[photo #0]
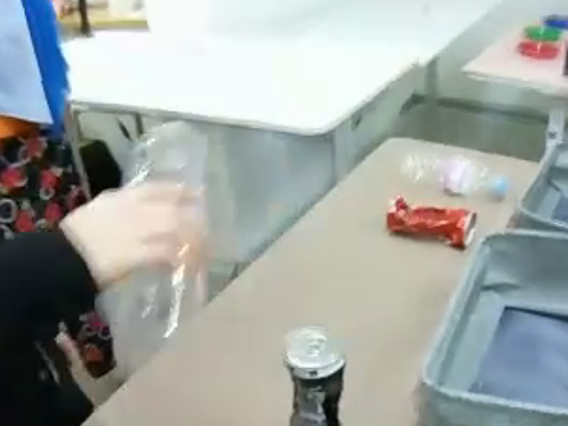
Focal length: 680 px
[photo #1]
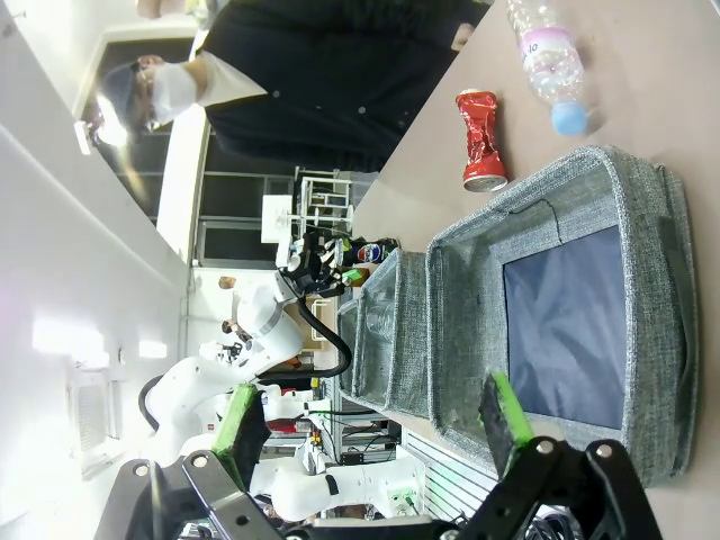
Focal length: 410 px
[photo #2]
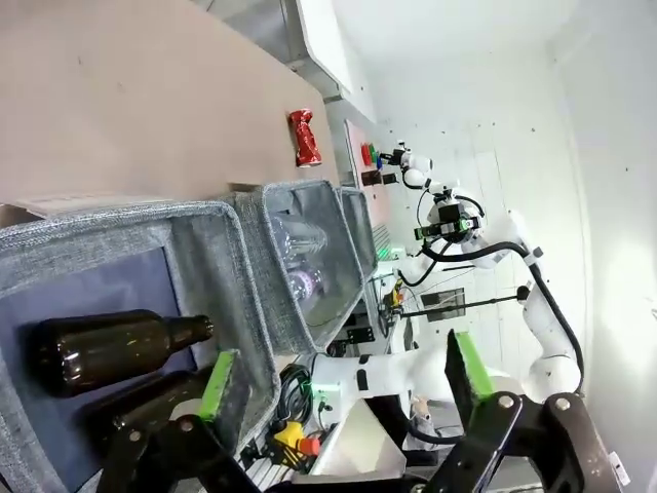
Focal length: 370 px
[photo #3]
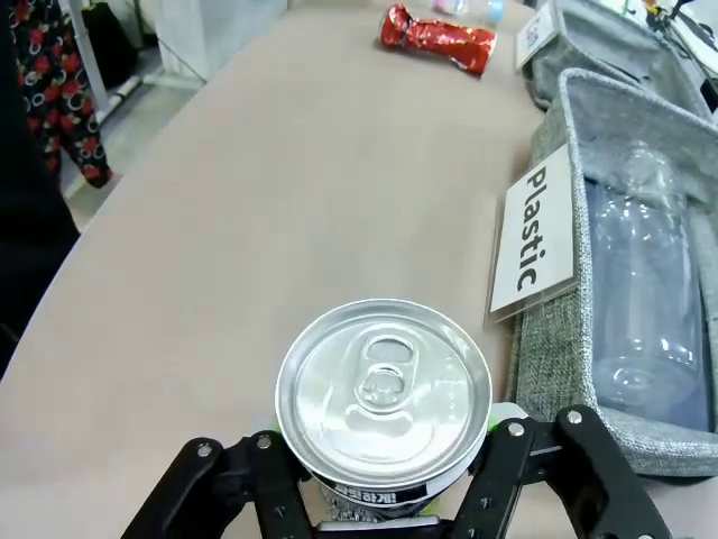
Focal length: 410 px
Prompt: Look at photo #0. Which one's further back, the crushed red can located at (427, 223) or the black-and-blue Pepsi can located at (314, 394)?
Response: the crushed red can

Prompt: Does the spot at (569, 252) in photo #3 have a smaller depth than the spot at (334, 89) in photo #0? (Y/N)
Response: Y

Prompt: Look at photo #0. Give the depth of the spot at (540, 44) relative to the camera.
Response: 7.2 ft

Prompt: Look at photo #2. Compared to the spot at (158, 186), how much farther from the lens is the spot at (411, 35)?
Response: 7.6 ft

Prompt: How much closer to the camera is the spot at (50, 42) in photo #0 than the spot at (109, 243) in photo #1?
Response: 4.9 ft

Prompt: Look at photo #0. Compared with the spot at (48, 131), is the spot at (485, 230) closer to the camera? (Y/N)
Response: Y

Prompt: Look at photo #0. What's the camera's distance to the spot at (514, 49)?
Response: 7.2 ft

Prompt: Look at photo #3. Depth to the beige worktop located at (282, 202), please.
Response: 0.9 ft

